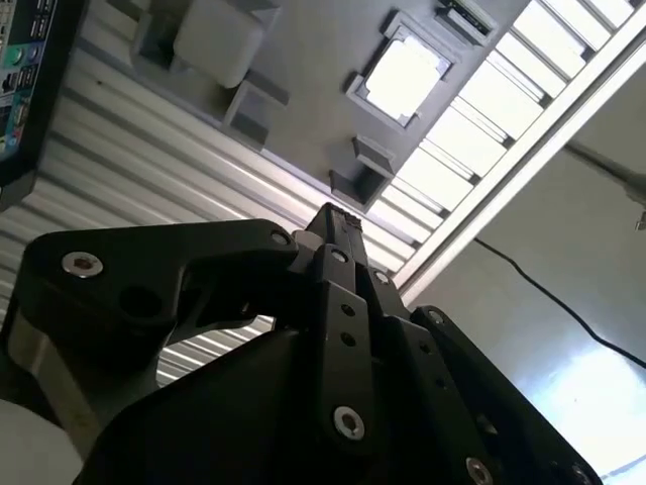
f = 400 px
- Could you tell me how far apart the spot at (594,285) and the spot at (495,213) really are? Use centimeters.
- 121.6 cm
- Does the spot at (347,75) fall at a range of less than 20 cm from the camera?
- no
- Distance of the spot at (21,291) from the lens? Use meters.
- 0.067 m
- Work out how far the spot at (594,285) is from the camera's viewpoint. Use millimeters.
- 1310 mm
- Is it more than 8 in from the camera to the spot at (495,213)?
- yes
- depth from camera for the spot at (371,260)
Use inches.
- 15.4 in
